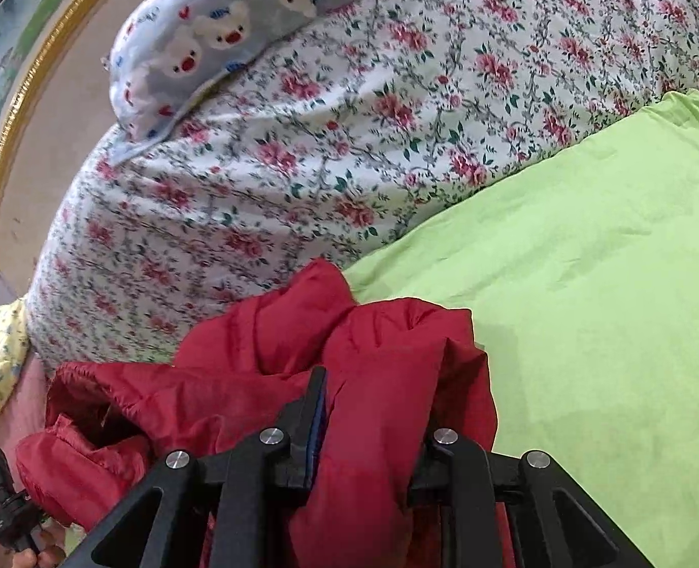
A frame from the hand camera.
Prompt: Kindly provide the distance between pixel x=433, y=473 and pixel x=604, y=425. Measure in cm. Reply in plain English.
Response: As the crow flies, pixel x=433, y=473 to pixel x=604, y=425 is 15.4cm.

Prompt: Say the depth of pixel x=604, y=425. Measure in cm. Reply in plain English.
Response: Pixel x=604, y=425 has a depth from the camera of 13.1cm.

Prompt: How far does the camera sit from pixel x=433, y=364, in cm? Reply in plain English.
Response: In camera coordinates, pixel x=433, y=364 has a depth of 10.4cm.

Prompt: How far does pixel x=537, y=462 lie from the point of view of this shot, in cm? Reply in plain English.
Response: From the lens, pixel x=537, y=462 is about 6.2cm away.

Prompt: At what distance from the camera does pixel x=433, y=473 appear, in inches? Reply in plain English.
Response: In this image, the depth of pixel x=433, y=473 is roughly 2.8in.

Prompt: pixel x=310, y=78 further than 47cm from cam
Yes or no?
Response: no

